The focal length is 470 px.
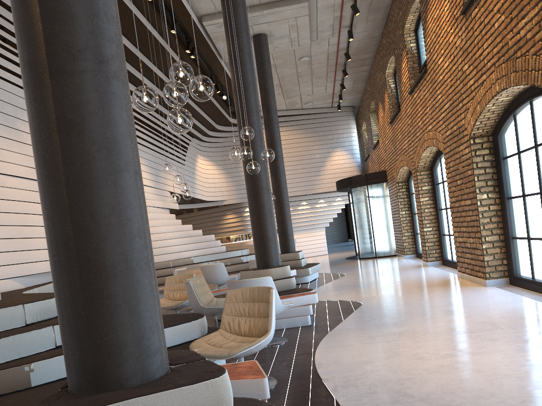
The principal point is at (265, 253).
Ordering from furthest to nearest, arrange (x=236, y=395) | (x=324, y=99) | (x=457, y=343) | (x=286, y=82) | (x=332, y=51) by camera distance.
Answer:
(x=324, y=99) → (x=286, y=82) → (x=332, y=51) → (x=457, y=343) → (x=236, y=395)

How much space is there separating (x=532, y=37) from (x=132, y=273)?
16.0 ft

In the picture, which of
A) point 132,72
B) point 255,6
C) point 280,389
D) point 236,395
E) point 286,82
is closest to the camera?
point 236,395

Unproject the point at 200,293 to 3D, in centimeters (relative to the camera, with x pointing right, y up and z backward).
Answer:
(-88, -53, -627)

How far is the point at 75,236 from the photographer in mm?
1610

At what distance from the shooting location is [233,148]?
5598 mm

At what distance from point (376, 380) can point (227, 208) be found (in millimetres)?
16771

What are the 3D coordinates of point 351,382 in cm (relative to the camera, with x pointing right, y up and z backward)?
(65, -97, -351)

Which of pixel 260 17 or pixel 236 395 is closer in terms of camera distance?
pixel 236 395

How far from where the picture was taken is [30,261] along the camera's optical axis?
6.82 m

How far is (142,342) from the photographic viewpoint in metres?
1.68

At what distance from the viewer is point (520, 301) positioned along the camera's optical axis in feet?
18.4

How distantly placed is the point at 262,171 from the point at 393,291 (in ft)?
9.71

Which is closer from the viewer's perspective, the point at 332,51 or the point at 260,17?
the point at 260,17

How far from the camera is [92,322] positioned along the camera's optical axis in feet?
5.31

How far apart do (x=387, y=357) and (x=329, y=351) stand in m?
0.63

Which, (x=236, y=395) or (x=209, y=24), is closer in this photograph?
(x=236, y=395)

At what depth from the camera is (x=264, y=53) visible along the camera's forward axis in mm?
11161

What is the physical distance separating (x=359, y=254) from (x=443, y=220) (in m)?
5.44

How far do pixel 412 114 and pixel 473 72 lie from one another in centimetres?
396

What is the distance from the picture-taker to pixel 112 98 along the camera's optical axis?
1673 mm

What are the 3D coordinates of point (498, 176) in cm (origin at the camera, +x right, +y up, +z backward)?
(337, 112, -675)

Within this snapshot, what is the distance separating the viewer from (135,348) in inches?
65.6
